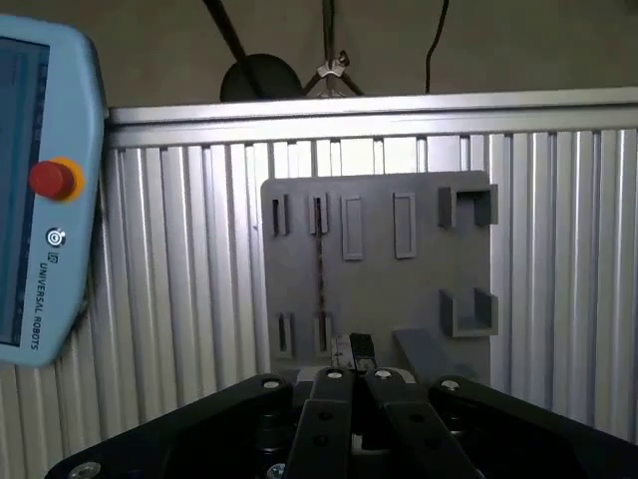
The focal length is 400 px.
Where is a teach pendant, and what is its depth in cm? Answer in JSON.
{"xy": [40, 200], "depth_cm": 32.9}
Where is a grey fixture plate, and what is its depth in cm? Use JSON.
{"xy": [419, 270], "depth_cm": 36.1}
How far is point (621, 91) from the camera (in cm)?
35.0
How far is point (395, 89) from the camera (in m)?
1.10
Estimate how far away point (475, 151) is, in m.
0.36
